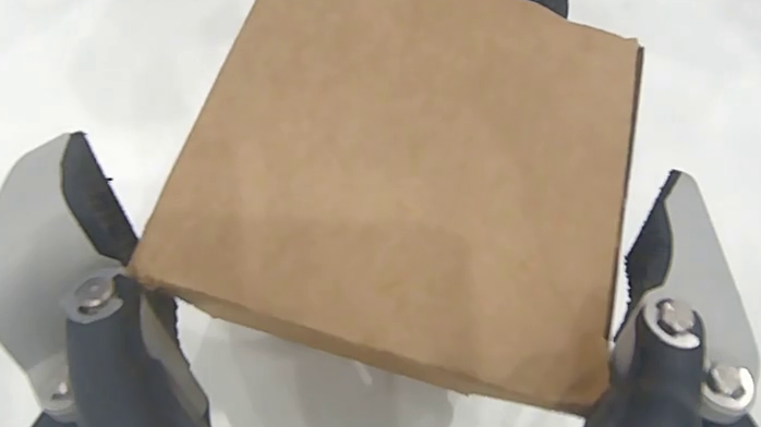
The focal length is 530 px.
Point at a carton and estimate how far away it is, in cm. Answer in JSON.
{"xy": [406, 177], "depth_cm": 9.4}
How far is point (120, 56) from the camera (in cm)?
17.8
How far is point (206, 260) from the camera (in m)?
0.082
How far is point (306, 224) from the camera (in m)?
0.087
